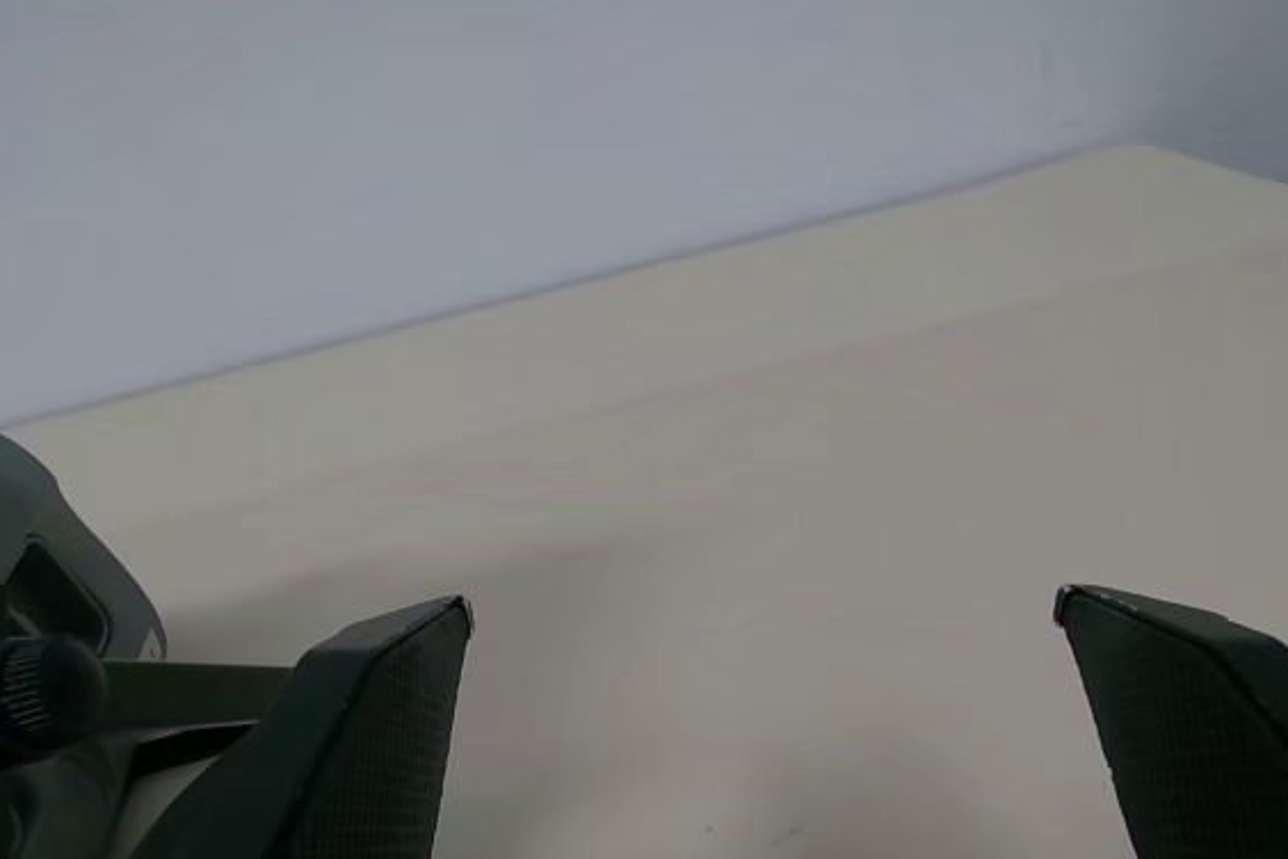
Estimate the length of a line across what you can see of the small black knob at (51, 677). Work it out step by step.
Actual span ≈ 1.4 cm
Opposite edges: (51, 636), (51, 750)
Span in pixels = 750 − 636 = 114 px
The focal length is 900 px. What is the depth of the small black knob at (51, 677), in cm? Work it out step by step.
Depth = focal length × actual span / span in pixels = 900 × 1.4 / 114 = 11.1 cm
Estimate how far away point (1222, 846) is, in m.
0.074
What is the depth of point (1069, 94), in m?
0.475
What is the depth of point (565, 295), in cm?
49.0
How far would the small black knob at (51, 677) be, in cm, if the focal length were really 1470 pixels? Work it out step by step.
Depth = focal length × actual span / span in pixels = 1470 × 1.4 / 114 = 18.1 cm
